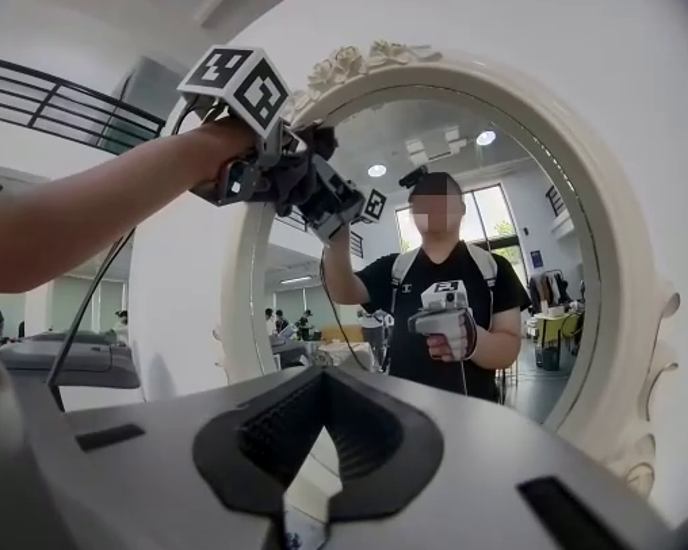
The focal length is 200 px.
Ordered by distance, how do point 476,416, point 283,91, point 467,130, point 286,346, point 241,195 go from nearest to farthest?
point 476,416, point 283,91, point 241,195, point 286,346, point 467,130

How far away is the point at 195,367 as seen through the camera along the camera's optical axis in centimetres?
37.4

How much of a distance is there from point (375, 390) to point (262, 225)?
0.339 m

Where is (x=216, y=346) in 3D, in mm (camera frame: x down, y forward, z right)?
(137, 331, -237)

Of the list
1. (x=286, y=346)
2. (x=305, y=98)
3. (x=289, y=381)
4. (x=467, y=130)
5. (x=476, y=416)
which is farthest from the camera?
(x=467, y=130)

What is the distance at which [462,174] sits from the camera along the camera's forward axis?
5203 millimetres

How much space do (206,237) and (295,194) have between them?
245 mm

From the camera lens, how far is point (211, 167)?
185 mm

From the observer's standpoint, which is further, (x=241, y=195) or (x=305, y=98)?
(x=305, y=98)

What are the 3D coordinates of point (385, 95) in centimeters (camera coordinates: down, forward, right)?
(-28.0, 25.8, 7.2)

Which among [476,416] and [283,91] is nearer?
[476,416]

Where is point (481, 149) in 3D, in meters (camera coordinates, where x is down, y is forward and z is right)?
(-3.203, 4.363, 3.658)

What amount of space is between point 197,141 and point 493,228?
687.0 cm

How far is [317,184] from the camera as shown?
31.2cm

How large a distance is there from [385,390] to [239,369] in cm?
28.7

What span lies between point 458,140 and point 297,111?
19.177 feet

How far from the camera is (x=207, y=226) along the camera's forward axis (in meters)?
0.390

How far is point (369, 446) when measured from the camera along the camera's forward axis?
0.228ft

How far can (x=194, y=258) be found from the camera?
40.4cm

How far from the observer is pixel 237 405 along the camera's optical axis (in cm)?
6.1

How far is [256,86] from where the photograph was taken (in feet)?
0.439

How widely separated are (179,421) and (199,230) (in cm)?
48.5

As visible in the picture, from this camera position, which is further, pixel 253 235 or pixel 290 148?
pixel 253 235
